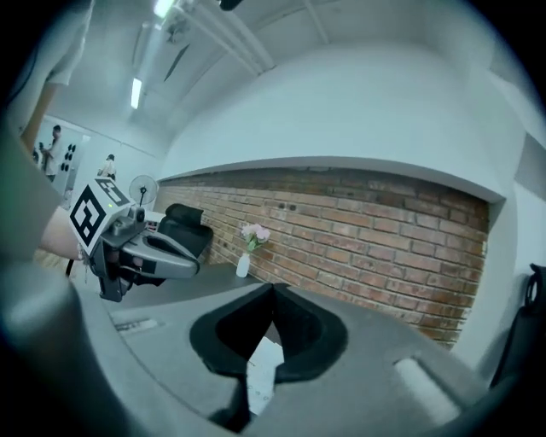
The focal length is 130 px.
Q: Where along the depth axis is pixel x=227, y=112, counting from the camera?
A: 118.6 centimetres
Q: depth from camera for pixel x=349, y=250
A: 52.5 centimetres
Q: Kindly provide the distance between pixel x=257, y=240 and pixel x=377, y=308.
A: 67.3 centimetres
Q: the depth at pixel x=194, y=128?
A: 180.7 centimetres
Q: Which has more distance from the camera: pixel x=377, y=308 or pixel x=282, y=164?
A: pixel x=282, y=164
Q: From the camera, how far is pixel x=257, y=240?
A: 68.5 centimetres
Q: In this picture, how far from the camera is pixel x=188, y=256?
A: 17.2 centimetres
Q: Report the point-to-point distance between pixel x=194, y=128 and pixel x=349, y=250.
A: 282.6 centimetres
